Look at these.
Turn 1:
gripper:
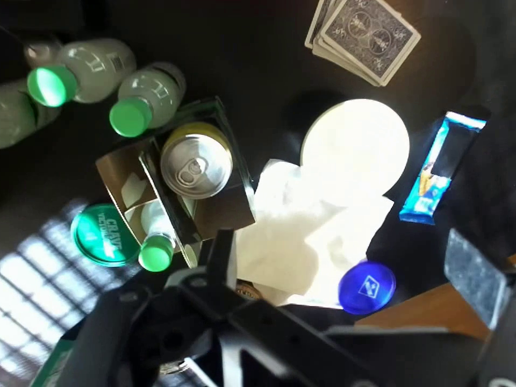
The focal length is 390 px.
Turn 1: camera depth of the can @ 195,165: 0.307 m
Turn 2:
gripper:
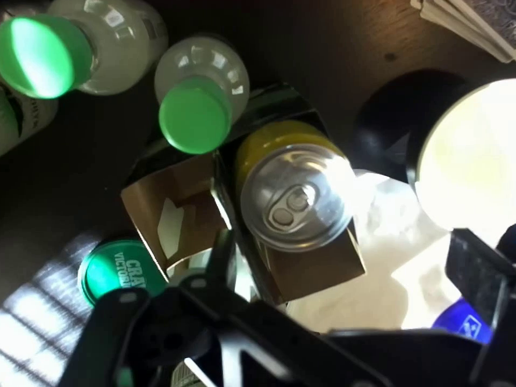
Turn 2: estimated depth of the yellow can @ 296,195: 0.175 m
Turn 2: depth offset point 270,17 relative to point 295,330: 0.190 m
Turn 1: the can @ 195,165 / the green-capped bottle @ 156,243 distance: 0.069 m
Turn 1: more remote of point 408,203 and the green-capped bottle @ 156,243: point 408,203
